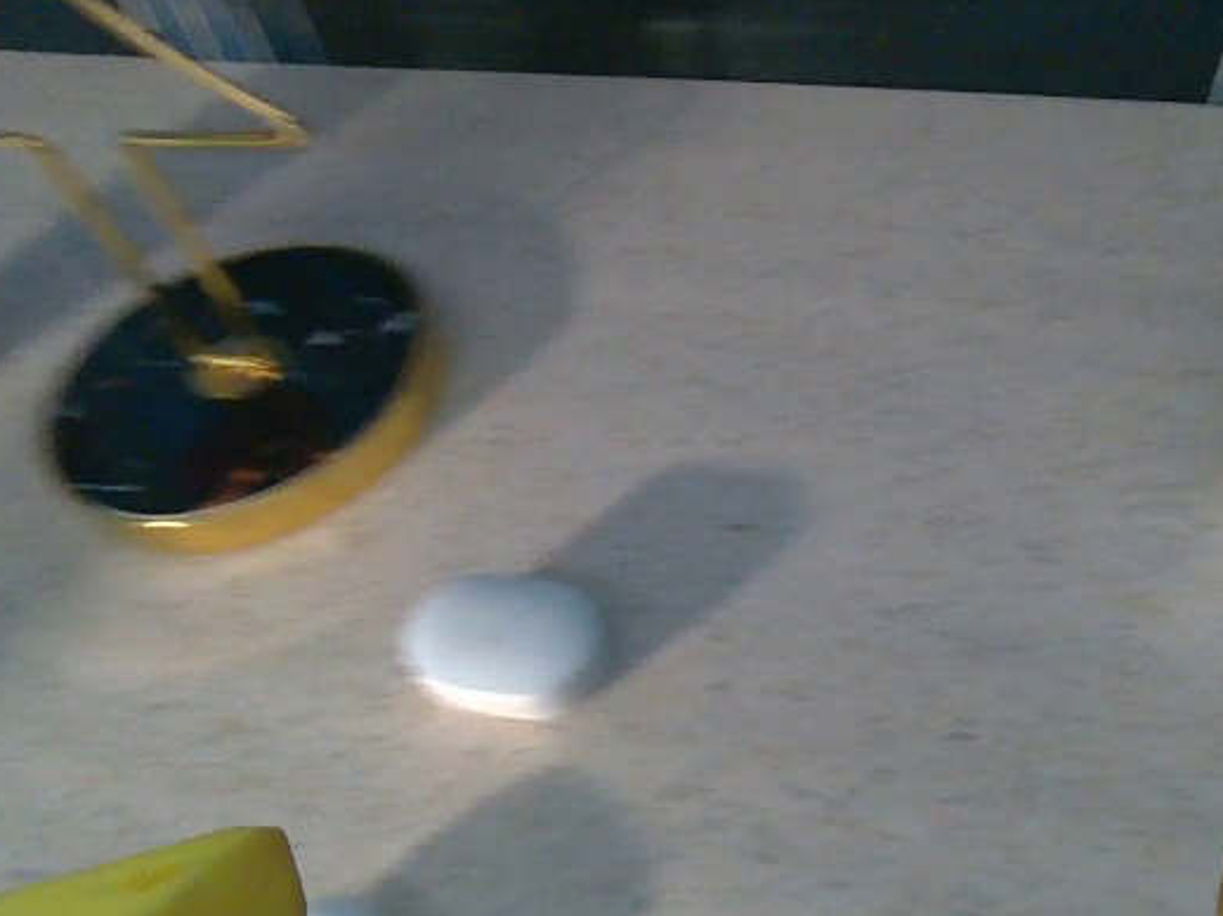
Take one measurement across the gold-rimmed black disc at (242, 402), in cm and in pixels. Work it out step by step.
True size ~ 14.3 cm
Endpoints: (61, 478), (425, 326)
Size in pixels = sqrt((425 - 61)**2 + (478 - 326)**2) = 394 px
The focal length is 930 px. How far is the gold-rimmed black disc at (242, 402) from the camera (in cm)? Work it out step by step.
Distance = focal length * true size / size in pixels = 930 * 14.3 / 394 = 33.8 cm
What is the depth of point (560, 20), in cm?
49.4
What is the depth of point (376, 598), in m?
0.319
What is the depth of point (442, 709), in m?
0.292
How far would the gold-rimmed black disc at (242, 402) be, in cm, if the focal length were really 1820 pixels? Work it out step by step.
Distance = focal length * true size / size in pixels = 1820 * 14.3 / 394 = 66.1 cm
